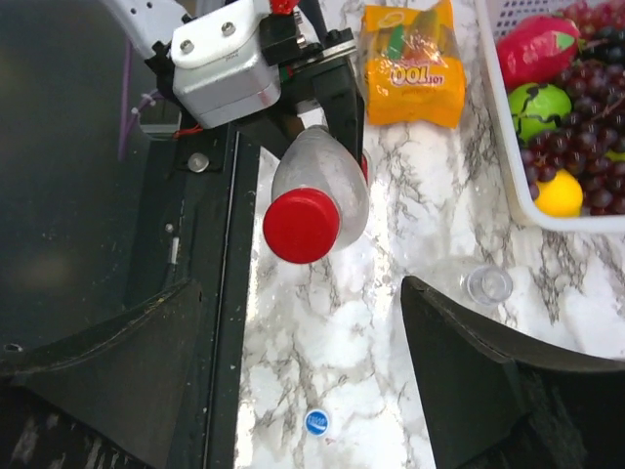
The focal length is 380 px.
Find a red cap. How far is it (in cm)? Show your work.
Location: (303, 220)
Edges: (276, 252), (329, 198)
Apparent size = √((329 − 276)² + (252 − 198)²) = 76 px
Physical size ≈ 3.1 cm
Distance = focal length × physical size / apparent size = 380 × 3.1 / 76 = 15.5 cm
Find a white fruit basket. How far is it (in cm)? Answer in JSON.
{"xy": [498, 15], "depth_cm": 52.4}
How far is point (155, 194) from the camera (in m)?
0.536
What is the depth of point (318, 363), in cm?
46.2
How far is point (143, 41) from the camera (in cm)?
41.1
